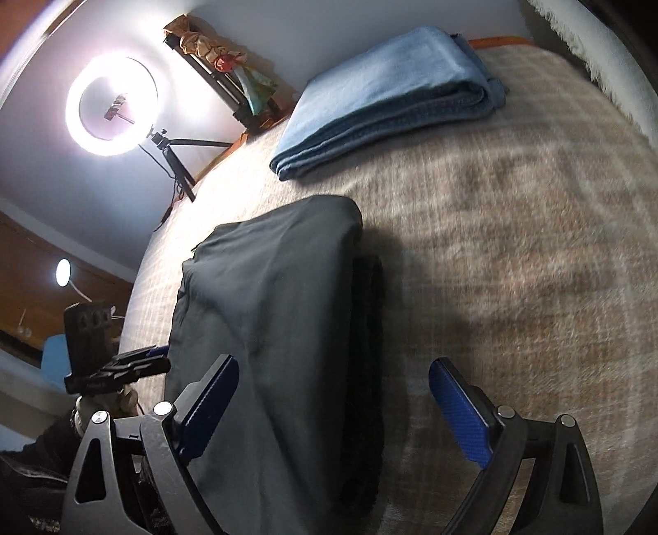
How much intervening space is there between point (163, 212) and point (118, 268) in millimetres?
1135

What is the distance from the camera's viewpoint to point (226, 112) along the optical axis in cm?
42.5

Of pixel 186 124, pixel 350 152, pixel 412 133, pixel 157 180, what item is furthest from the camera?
pixel 157 180

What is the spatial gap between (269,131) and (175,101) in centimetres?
27.9

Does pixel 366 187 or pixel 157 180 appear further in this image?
pixel 157 180

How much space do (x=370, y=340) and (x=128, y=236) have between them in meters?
1.434

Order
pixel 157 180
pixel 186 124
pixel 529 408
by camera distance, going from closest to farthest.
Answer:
pixel 529 408, pixel 186 124, pixel 157 180

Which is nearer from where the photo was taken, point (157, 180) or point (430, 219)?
point (430, 219)

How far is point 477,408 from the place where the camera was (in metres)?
0.066

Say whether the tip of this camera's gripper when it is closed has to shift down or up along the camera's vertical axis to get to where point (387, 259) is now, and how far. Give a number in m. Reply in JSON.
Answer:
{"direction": "up", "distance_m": 0.050}

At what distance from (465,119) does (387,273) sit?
0.150 meters

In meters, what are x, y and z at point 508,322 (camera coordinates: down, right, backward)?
(0.019, 0.083, -0.097)

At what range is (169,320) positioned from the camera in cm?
32.7

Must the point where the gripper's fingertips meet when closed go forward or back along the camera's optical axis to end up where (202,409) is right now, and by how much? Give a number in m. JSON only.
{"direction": "back", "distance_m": 0.059}

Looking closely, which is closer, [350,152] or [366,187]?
[366,187]

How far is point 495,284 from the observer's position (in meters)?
0.107

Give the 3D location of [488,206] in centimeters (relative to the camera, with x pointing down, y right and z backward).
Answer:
(-4.4, 9.1, -12.2)

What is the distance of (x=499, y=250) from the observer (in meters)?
0.111

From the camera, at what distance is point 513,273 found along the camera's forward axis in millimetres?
103

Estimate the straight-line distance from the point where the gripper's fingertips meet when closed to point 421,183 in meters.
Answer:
0.126

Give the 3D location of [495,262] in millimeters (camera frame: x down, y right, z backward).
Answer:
(-10, 84, -110)

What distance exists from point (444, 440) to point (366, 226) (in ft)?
0.468

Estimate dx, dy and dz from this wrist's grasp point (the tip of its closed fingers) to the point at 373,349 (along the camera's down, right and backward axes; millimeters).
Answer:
(1, 21, -7)

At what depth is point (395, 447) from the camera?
0.108 meters

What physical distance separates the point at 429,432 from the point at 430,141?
203 millimetres

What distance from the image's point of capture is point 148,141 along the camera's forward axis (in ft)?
1.532

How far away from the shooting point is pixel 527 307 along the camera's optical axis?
0.093 meters
